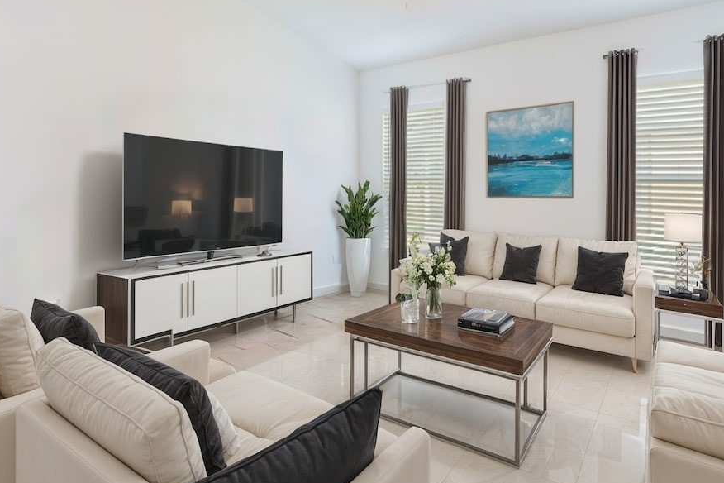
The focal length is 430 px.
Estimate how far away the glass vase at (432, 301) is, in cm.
287.7
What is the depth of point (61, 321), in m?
1.729
